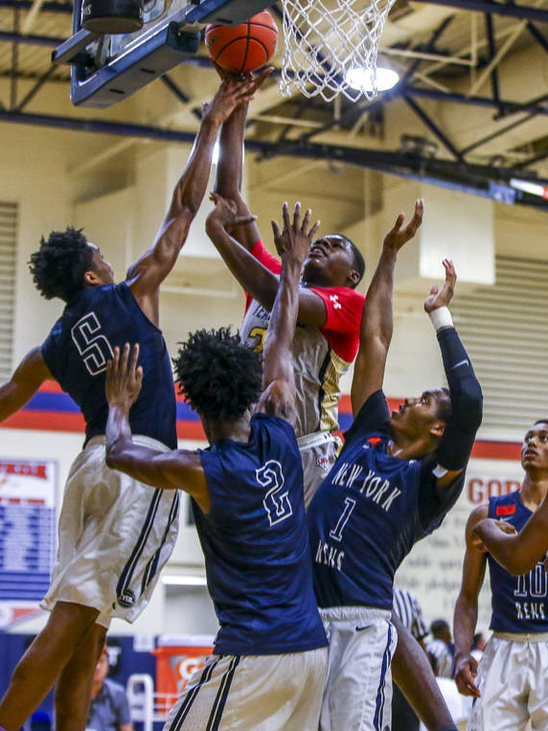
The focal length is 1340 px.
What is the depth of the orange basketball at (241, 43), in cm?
612.5
